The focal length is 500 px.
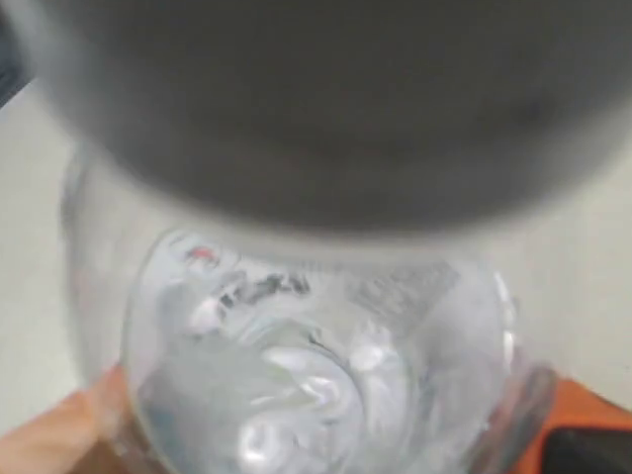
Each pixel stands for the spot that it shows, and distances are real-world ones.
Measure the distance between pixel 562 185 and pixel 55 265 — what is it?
1.673 ft

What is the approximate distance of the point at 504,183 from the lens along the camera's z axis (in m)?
0.38

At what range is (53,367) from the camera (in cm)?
46.4

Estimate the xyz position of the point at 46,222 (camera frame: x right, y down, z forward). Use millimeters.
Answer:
(-326, -17, 605)

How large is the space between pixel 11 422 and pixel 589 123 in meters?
0.54

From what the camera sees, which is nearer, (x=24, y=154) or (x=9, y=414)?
(x=9, y=414)

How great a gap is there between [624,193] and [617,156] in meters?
0.04

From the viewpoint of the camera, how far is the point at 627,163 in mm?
381

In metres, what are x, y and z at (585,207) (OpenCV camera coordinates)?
(0.199, -0.022, 0.371)

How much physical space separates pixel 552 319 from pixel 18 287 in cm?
52.7

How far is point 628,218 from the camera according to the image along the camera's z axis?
1.164 feet

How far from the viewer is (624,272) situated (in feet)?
1.10

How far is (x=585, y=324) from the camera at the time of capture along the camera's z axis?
32.4 centimetres

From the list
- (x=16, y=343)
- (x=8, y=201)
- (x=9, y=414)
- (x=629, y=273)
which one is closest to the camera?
(x=629, y=273)

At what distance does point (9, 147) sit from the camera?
762 millimetres

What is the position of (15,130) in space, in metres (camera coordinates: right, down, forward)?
(-0.475, -0.168, 0.788)

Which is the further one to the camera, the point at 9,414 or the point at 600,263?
the point at 9,414

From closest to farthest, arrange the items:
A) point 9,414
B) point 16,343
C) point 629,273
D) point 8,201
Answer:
point 629,273 → point 9,414 → point 16,343 → point 8,201

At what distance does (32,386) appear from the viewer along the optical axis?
459 millimetres

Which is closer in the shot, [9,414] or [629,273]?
[629,273]

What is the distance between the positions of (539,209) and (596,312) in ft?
0.30

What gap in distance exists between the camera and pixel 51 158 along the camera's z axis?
2.281ft

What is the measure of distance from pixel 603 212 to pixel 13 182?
2.322 ft
